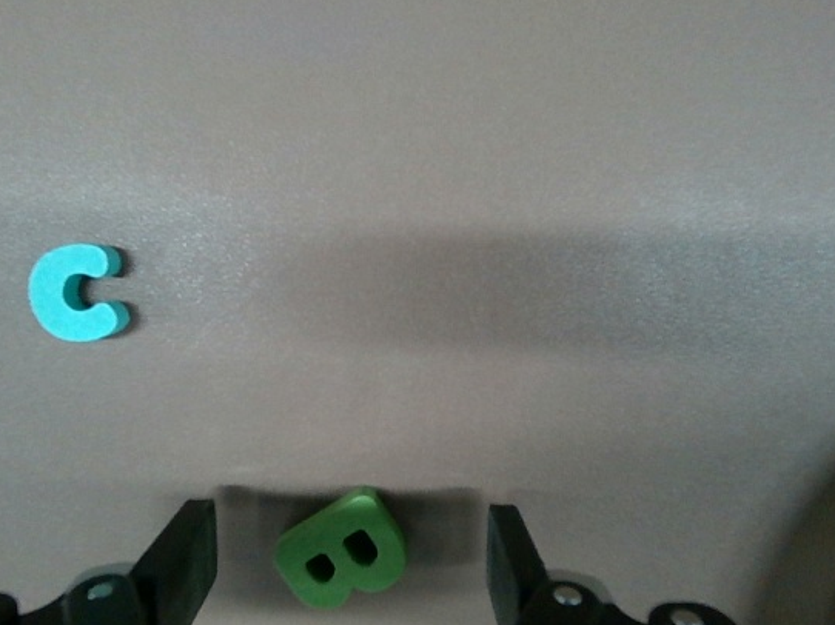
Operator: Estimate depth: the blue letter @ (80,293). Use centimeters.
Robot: Around 15 centimeters.
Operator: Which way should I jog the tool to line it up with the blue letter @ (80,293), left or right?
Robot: Left.
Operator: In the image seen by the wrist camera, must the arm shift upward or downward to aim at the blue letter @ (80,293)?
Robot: Up.
